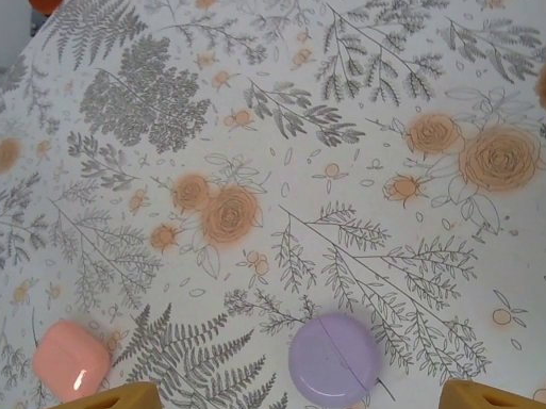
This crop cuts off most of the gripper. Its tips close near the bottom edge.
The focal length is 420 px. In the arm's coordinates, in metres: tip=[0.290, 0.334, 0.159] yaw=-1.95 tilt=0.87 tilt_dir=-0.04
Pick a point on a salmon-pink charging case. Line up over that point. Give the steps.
Salmon-pink charging case: at (70, 362)
Where the gripper would land: (402, 401)
Gap right in the image ≈ -0.217 m
Gap up in the image ≈ 0.026 m
Image right, in the arm's axes = (cos(yaw), sin(yaw)) = (cos(-1.95), sin(-1.95)) = (-0.370, -0.929)
Image up, in the arm's axes = (-sin(yaw), cos(yaw)) = (0.929, -0.370)
Move = gap right * image right + gap up * image up = -0.217 * (-0.370, -0.929) + 0.026 * (0.929, -0.370) = (0.104, 0.192) m
Goal = tip + move = (0.290, 0.334) + (0.104, 0.192) = (0.394, 0.526) m
Length of the move = sqrt(0.104^2 + 0.192^2) = 0.218 m
Lined up before the move (within 0.02 m)? 0.218 >= 0.02, so no
